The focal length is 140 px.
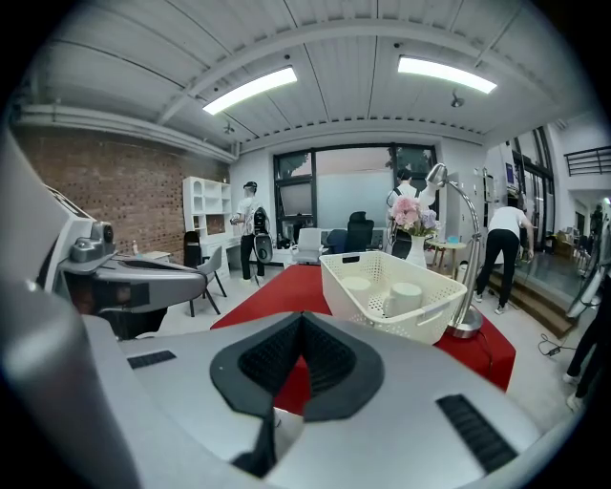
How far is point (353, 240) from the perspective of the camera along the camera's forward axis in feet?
6.976

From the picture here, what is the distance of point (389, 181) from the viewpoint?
2.560 m

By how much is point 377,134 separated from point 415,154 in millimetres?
949

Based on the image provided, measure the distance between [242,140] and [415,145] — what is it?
12.326ft

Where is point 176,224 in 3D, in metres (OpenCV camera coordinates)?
(-2.267, -0.296, 2.022)

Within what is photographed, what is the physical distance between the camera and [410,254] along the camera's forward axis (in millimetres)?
534

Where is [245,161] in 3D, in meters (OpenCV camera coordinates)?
(-1.404, -1.878, 3.000)

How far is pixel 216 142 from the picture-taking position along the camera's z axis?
8.452 ft

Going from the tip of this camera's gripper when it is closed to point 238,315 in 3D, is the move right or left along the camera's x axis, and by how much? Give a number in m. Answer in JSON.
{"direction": "left", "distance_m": 0.203}

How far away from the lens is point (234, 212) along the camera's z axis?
3275mm

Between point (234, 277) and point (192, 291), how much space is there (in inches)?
111.93

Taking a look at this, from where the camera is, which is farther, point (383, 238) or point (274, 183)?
point (274, 183)

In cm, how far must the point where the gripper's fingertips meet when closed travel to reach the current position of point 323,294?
43.2

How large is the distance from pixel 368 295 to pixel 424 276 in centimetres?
16.4

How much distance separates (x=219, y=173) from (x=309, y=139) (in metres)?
2.142

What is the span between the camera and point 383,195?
2.637m

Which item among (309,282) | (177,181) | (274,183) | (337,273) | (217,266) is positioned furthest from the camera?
(274,183)

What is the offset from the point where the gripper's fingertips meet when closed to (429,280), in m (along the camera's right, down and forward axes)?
(0.326, 0.046, 0.193)

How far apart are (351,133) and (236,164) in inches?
105.66

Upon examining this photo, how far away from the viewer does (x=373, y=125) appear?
2.089 m

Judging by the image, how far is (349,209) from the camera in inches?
113.20

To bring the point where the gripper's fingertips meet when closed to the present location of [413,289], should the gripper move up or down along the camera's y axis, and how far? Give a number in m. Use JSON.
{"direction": "down", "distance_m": 0.070}

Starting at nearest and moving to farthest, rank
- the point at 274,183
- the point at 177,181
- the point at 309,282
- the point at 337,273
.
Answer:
the point at 337,273 → the point at 309,282 → the point at 177,181 → the point at 274,183

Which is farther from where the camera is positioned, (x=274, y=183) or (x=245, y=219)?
(x=274, y=183)

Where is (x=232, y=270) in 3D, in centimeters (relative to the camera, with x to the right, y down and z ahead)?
(-160.3, 63.4, 293.6)

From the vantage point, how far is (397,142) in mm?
2300

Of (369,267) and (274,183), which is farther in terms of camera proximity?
(274,183)
